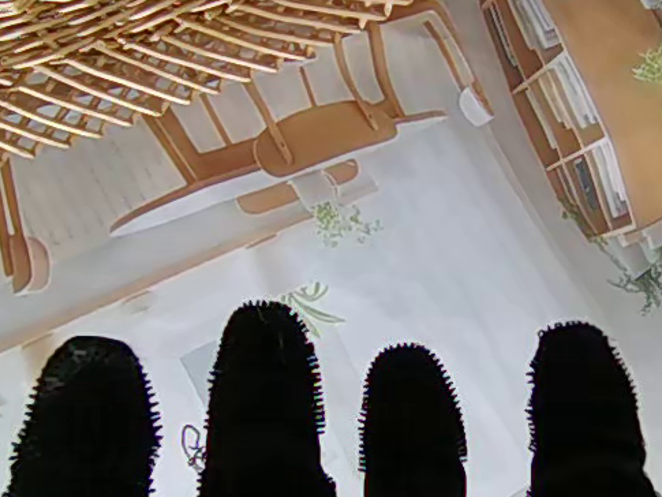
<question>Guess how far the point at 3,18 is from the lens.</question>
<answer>34.9 cm.</answer>
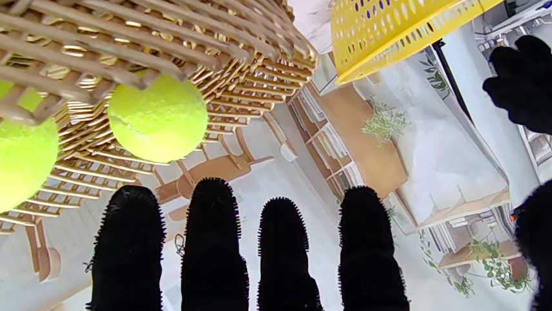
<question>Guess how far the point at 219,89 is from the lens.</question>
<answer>29.4 cm.</answer>
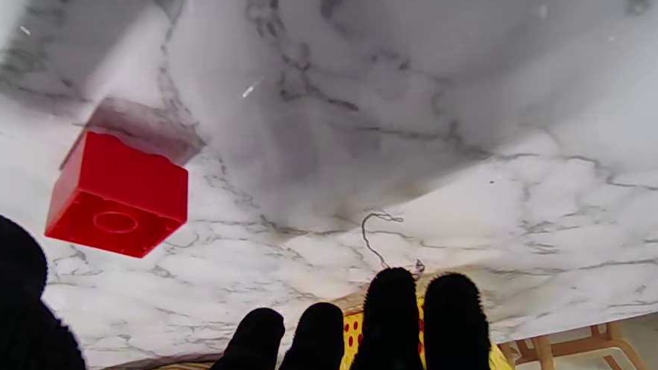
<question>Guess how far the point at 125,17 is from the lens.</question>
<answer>9.0 cm.</answer>
